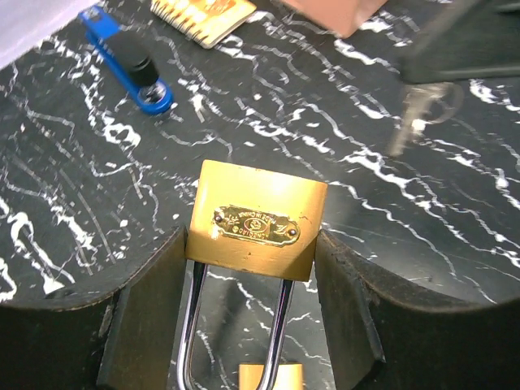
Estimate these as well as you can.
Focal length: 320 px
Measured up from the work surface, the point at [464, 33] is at 191 millimetres.
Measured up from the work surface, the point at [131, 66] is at 58 millimetres.
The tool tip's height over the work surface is 136 millimetres.
